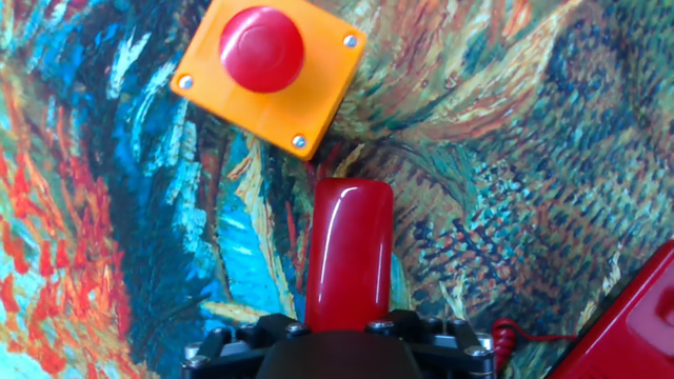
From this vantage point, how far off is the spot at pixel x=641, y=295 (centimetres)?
Looks like 26.6 centimetres.
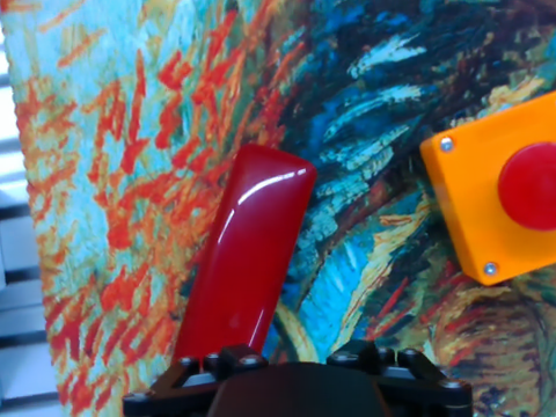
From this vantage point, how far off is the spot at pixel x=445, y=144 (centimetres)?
Looks like 25.5 centimetres.
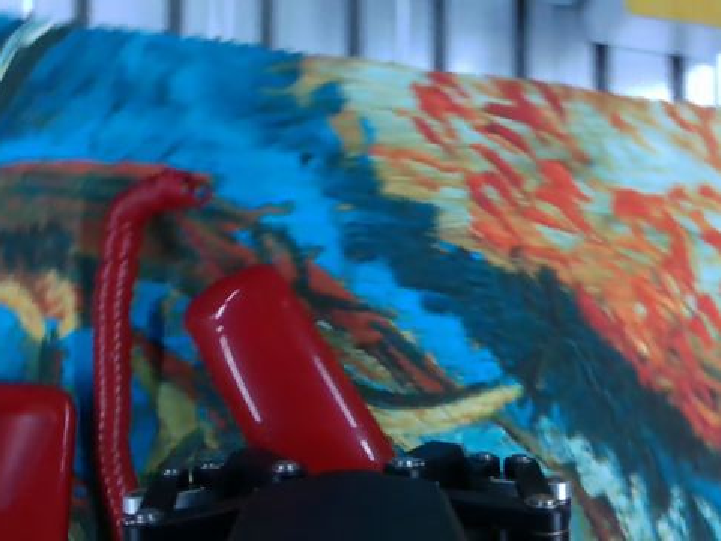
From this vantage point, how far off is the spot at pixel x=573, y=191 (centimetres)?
Looks like 32.4 centimetres.
